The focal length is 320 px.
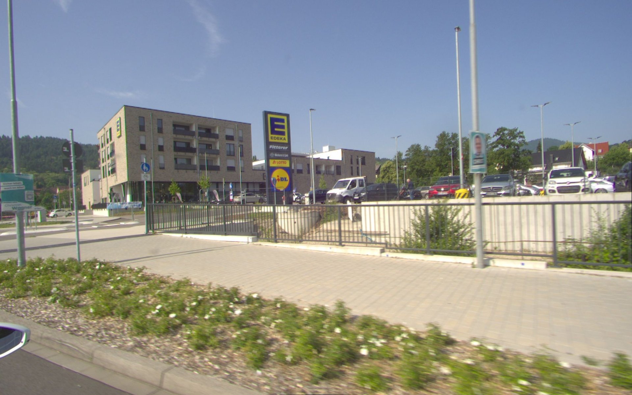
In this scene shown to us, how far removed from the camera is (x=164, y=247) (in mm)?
10830

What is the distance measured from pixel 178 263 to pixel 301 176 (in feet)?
234

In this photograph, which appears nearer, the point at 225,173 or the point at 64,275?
the point at 64,275

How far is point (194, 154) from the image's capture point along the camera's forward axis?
202 feet

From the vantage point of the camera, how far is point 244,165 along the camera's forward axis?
68782mm

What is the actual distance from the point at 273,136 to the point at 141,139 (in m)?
38.3

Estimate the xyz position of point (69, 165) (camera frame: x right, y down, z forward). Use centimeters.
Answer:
(-602, -88, 787)

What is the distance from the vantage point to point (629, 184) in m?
13.4

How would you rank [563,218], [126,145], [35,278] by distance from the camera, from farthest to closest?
[126,145], [563,218], [35,278]

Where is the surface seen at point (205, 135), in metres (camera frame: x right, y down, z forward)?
(-21.59, -12.74, 63.04)

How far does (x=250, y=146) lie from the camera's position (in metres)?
69.8

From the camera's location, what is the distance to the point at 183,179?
60.0 m

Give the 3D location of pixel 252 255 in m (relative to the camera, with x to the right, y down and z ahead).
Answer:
(-1.76, 1.38, 8.95)

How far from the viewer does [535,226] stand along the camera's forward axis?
1354cm

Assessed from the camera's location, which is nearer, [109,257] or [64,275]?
[64,275]

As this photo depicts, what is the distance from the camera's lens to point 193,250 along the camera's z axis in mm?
10028

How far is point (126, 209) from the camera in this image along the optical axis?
2052 inches

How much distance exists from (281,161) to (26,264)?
71.4 ft

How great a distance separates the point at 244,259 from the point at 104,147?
74.8m

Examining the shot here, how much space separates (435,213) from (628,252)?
5692 millimetres

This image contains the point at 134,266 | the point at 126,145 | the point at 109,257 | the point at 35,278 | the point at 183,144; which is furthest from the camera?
the point at 183,144

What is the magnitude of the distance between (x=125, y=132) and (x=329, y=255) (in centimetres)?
5745

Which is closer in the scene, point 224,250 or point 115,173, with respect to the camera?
point 224,250
